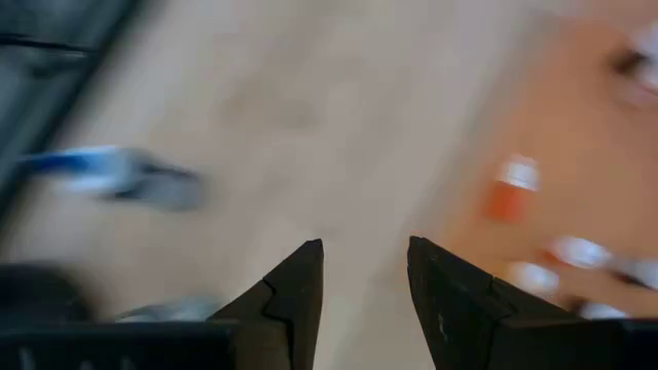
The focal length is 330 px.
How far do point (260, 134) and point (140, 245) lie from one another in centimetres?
13.4

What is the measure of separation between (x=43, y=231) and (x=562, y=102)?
0.44 m

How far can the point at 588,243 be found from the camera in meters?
0.20

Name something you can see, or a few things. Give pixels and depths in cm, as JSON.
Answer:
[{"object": "tray floor", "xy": [511, 190], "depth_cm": 24.7}]

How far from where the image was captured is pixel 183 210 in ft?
0.89

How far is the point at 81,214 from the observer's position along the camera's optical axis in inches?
10.99

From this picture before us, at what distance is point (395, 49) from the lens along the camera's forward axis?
274mm

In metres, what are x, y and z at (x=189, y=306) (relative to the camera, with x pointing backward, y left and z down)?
(-0.256, 0.110, 0.092)

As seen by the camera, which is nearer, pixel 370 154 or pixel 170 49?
pixel 370 154

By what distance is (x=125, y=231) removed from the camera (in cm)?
27.3

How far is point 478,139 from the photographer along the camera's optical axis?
0.26 meters

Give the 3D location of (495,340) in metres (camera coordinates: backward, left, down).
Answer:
(-0.058, -0.029, 0.027)

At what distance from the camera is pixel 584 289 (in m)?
0.23

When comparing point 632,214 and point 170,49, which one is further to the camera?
point 170,49

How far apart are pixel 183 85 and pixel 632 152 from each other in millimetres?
359

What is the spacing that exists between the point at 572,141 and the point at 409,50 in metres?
0.14

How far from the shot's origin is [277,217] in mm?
262

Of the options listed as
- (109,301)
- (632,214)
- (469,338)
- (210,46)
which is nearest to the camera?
(469,338)
